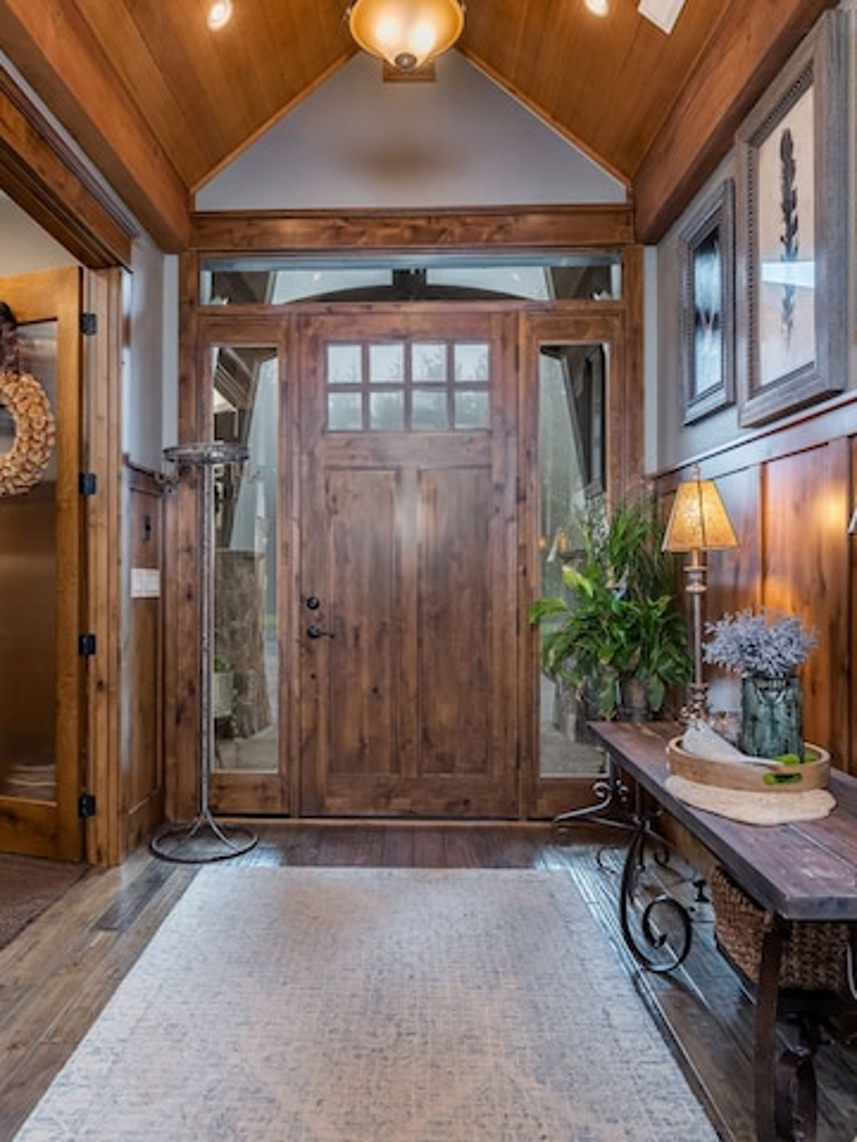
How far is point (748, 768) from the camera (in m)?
1.831
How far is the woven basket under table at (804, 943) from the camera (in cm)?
184.5
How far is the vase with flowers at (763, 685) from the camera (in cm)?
189.2
